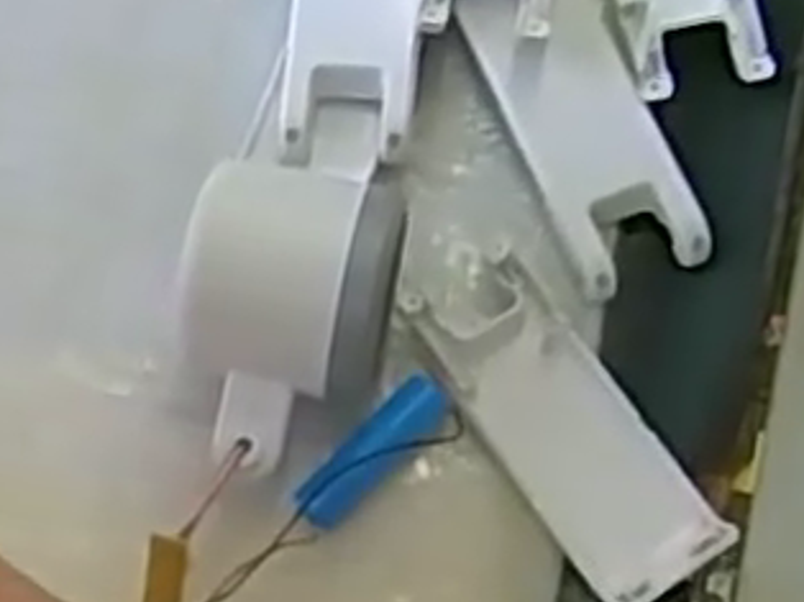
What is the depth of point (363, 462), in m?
0.44
